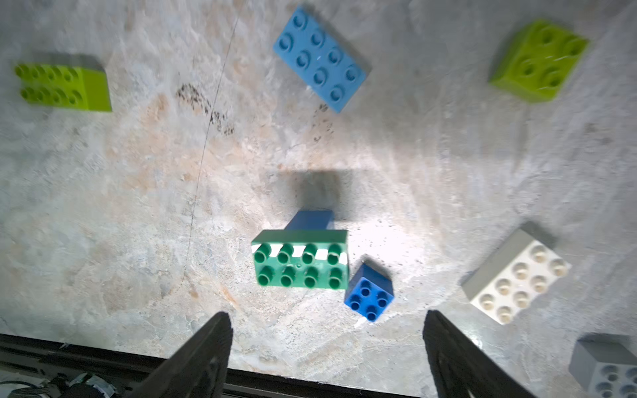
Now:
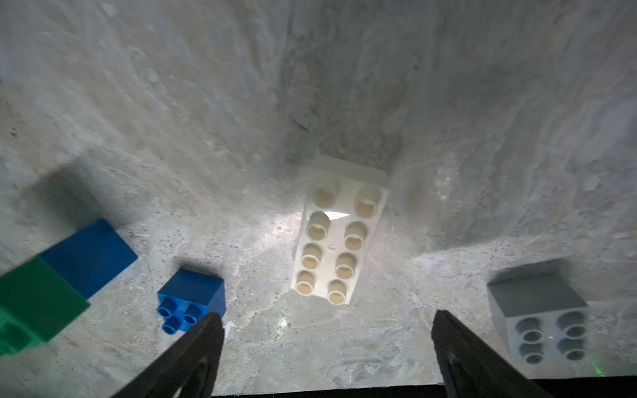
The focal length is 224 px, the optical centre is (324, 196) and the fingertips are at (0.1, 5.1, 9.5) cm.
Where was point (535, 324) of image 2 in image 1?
[614, 370]
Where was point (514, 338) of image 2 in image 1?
[596, 377]
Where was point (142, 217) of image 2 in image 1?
[364, 220]
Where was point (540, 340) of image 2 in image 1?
[614, 382]
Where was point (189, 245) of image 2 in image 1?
[385, 250]
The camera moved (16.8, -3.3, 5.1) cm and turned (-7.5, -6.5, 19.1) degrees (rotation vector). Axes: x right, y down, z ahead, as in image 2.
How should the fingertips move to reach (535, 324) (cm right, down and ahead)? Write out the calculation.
Same point in image 1: (614, 370)
Lens distortion: small
Corrected for the turn = (614, 370) rotated by (7.5, 6.5, -19.1) degrees = (714, 238)
Shift in x = 714 - 535 = 179 px
Pixels from centre = 714 - 324 = 390 px
Depth = (focal length * move right - pixels from centre * move ahead) / shift = (224 * 16.8 - 390 * 5.1) / 179 = (3763.2 - 1989) / 179 = 1774.2 / 179 = 9.9 cm
Right of the camera: about 9.3 cm
Down from the camera: about 5.3 cm
From the fingertips = (right, down, depth) - fingertips = (9.3, 5.3, 9.9) - (0.1, 5.1, 9.5) = (9.2, 0.2, 0.4) cm
Between the fingers? no
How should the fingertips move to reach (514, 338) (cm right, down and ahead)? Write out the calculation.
Same point in image 1: (596, 377)
Lens distortion: small
Corrected for the turn = (596, 377) rotated by (7.5, 6.5, -19.1) degrees = (692, 251)
Shift in x = 692 - 514 = 178 px
Pixels from centre = 692 - 324 = 368 px
Depth = (focal length * move right - pixels from centre * move ahead) / shift = (224 * 16.8 - 368 * 5.1) / 178 = (3763.2 - 1876.8) / 178 = 1886.4 / 178 = 10.6 cm
Right of the camera: about 9.0 cm
Down from the camera: about 6.3 cm
From the fingertips = (right, down, depth) - fingertips = (9.0, 6.3, 10.6) - (0.1, 5.1, 9.5) = (8.9, 1.2, 1.1) cm
Between the fingers? no
